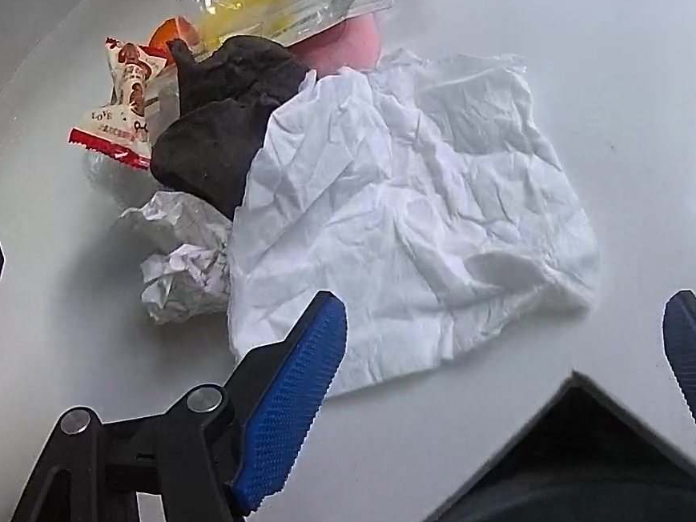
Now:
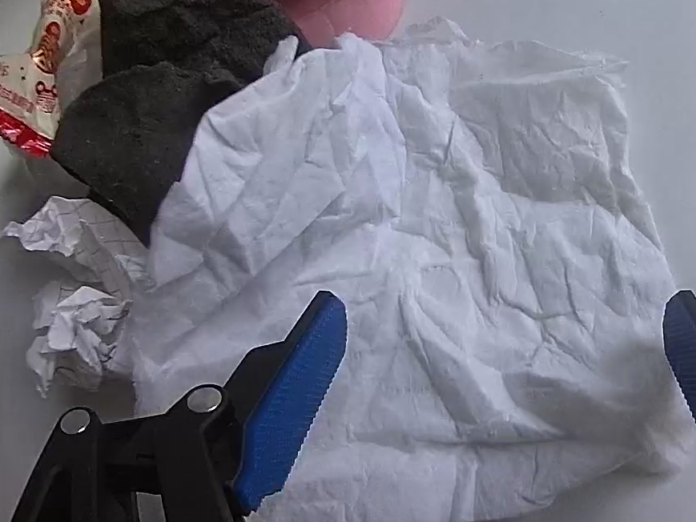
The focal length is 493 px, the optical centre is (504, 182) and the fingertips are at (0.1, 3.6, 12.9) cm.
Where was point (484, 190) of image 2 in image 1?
[442, 153]
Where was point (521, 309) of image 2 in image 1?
[472, 220]
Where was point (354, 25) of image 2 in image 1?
[347, 61]
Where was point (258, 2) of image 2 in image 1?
[283, 56]
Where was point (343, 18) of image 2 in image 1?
[339, 59]
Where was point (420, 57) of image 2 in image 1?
[392, 76]
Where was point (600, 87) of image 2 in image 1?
[509, 76]
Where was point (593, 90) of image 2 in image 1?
[505, 78]
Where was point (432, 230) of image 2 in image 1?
[412, 182]
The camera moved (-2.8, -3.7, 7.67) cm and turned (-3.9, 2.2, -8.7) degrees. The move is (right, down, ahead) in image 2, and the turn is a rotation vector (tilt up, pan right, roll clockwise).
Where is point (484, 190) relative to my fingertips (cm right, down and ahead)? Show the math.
Match in image 1: (442, 153)
Lens distortion: small
With the camera's turn undone = (442, 153) rotated by (3.9, -2.2, 8.7) degrees = (430, 108)
Disparity in y = 108 - 190 = -82 px
Pixels from centre = 108 - 182 = -74 px
Depth = (focal length * move down - pixels from centre * move ahead) / disparity = (493 * (-3.7) - (-74) * 7.67) / (-82) = (-1824.1 - (-567.58)) / (-82) = -1256.52 / (-82) = 15.3 cm
Right of the camera = (x - centre x) * depth / focal length = (484 - 504) * 15.3 / 493 = -0.6 cm
Down from the camera = (y - centre y) * depth / focal length = (190 - 182) * 15.3 / 493 = 0.2 cm
From the fingertips = (right, down, depth) - fingertips = (-0.6, 0.2, 15.3) - (0.1, 3.6, 12.9) = (-0.7, -3.4, 2.4) cm
Between the fingers? no
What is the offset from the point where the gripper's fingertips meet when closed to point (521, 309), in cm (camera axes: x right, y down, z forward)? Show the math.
Match in image 1: (472, 220)
Lens distortion: small
With the camera's turn undone = (472, 220) rotated by (3.9, -2.2, 8.7) degrees = (450, 180)
Disparity in y = 180 - 309 = -129 px
Pixels from centre = 180 - 182 = -2 px
Depth = (focal length * move down - pixels from centre * move ahead) / disparity = (493 * (-3.7) - (-2) * 7.67) / (-129) = (-1824.1 - (-15.34)) / (-129) = -1808.76 / (-129) = 14.0 cm
Right of the camera = (x - centre x) * depth / focal length = (521 - 504) * 14.0 / 493 = 0.5 cm
Down from the camera = (y - centre y) * depth / focal length = (309 - 182) * 14.0 / 493 = 3.6 cm
From the fingertips = (right, down, depth) - fingertips = (0.5, 3.6, 14.0) - (0.1, 3.6, 12.9) = (0.4, 0.0, 1.1) cm
Between the fingers? maybe
